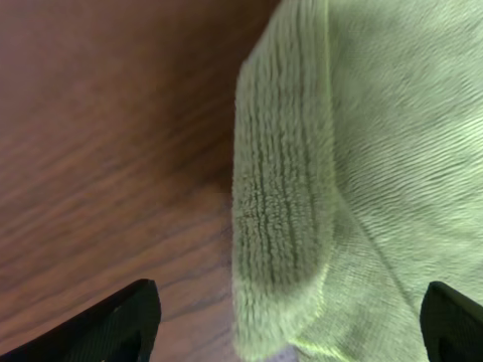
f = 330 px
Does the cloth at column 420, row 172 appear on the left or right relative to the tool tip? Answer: right
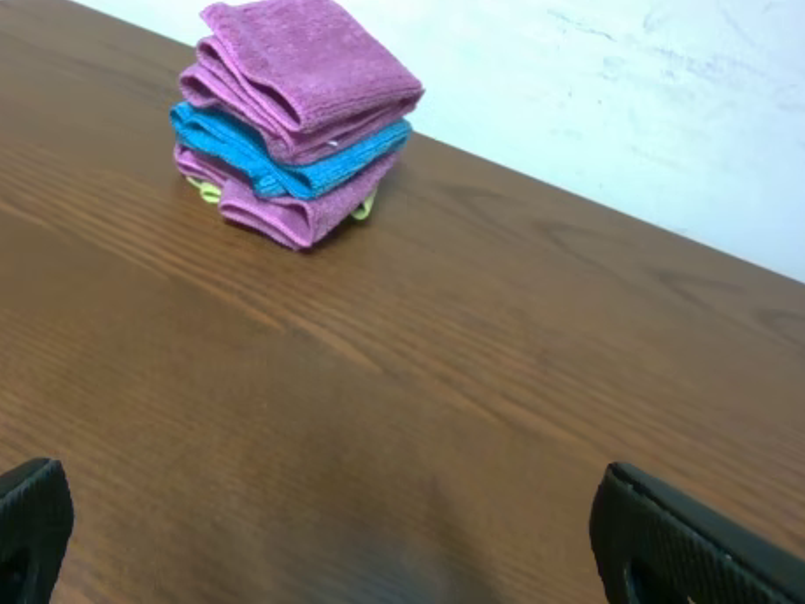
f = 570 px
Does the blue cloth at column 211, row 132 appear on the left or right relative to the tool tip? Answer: left
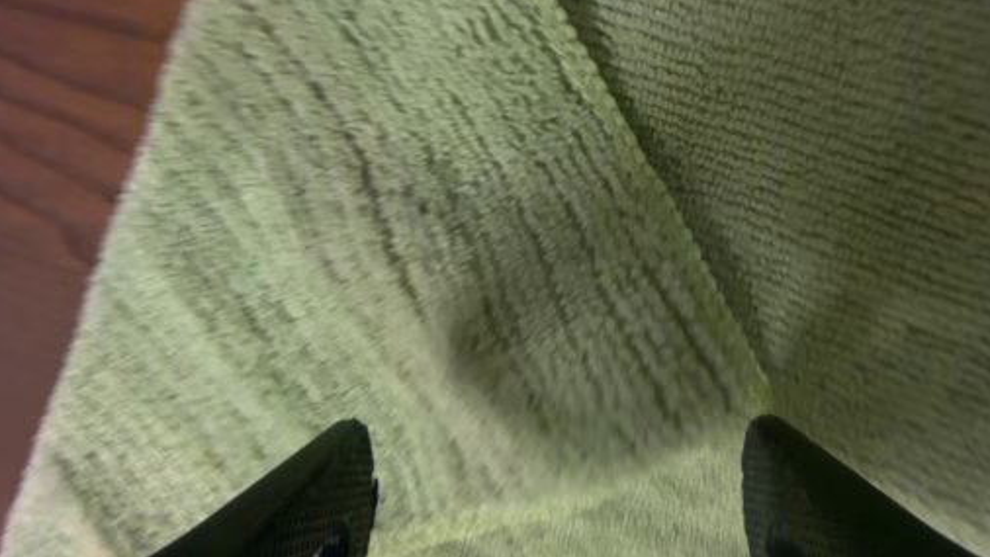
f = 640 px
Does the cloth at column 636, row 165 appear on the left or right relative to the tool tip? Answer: right
